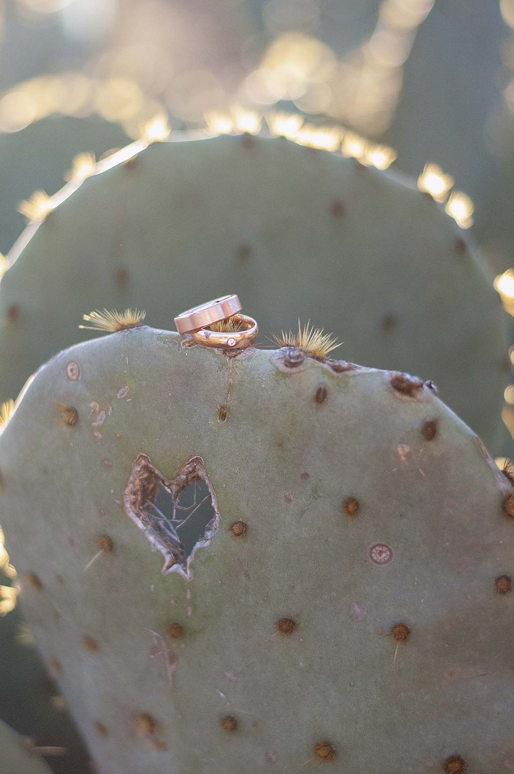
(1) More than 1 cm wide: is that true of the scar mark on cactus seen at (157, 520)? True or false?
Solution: true
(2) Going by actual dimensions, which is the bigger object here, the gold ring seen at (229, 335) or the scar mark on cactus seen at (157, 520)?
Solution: the scar mark on cactus
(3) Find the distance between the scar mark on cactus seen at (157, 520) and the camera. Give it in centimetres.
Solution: 36.2 cm
